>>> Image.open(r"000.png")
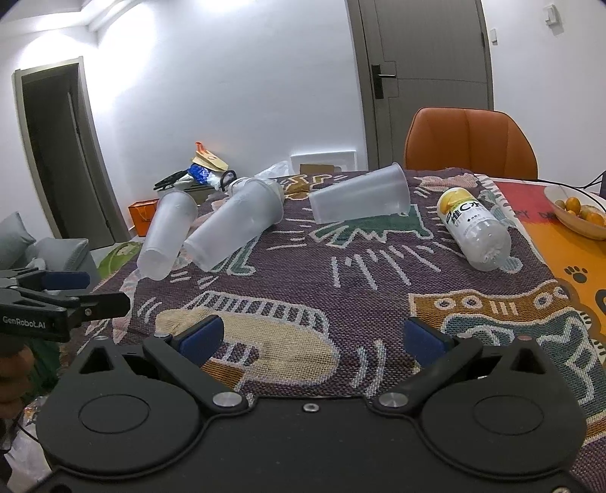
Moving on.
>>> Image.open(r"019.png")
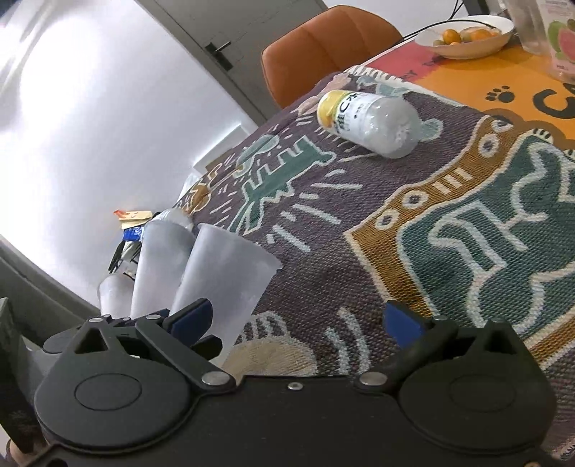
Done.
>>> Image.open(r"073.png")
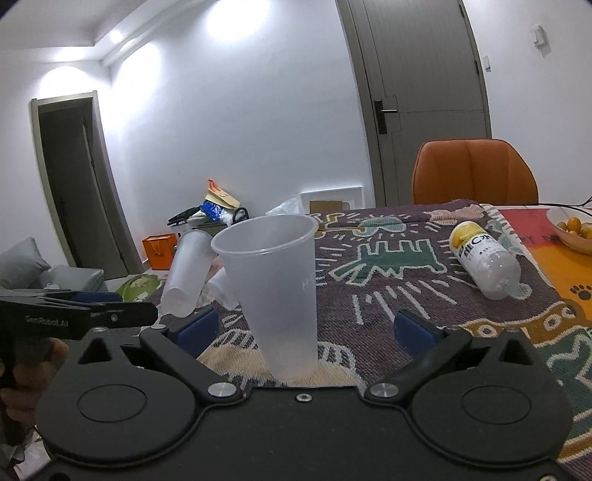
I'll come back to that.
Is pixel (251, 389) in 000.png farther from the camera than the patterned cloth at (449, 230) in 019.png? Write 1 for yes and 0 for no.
1

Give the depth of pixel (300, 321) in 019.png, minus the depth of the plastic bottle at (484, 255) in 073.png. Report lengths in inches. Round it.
-3 in

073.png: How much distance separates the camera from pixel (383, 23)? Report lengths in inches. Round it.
52 in

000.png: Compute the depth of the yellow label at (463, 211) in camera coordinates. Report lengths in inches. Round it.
12 in

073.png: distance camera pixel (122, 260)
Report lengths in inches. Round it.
101 in

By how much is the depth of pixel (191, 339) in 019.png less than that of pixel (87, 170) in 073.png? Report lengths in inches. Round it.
81 in

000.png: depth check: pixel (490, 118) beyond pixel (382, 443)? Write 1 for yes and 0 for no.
1

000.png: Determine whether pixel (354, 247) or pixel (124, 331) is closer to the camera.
pixel (124, 331)

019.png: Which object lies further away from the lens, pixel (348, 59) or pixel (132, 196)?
pixel (132, 196)

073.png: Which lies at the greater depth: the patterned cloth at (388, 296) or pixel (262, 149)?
pixel (262, 149)

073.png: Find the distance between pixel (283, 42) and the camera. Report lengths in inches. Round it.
61 in

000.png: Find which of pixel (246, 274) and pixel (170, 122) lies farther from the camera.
pixel (170, 122)

